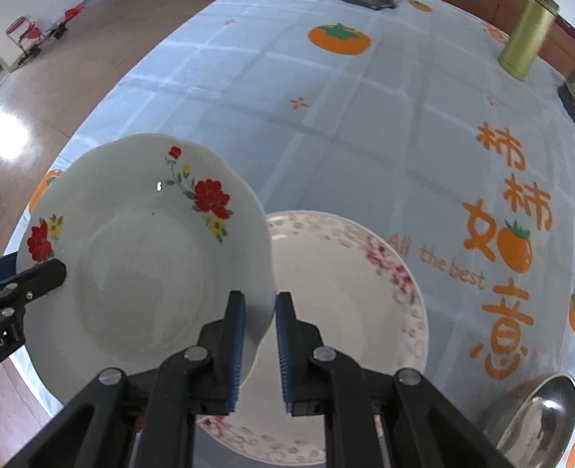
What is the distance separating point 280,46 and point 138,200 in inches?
11.89

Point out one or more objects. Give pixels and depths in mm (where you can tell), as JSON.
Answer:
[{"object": "pink-flowered plate", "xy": [356, 283], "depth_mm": 194}, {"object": "steel bowl", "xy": [539, 420]}]

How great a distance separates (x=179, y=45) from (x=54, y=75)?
3.084m

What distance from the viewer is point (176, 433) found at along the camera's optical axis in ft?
0.151

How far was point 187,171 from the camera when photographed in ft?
0.484

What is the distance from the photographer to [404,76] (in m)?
0.295

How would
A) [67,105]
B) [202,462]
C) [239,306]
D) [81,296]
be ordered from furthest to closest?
[67,105], [202,462], [81,296], [239,306]

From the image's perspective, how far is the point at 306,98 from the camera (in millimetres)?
284

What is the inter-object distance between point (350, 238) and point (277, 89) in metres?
0.203

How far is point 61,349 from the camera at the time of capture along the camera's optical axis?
0.403ft

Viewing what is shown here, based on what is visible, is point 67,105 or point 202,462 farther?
point 67,105

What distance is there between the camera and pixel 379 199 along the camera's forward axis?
0.238 metres

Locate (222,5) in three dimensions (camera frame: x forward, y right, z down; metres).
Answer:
(0.393, -0.111, -0.438)

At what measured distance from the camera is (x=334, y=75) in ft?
0.971

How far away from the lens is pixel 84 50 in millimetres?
1920

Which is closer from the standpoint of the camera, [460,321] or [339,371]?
[339,371]

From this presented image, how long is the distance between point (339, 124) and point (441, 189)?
121 millimetres

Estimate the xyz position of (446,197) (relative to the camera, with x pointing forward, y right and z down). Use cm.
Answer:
(23.6, 15.3, -3.4)
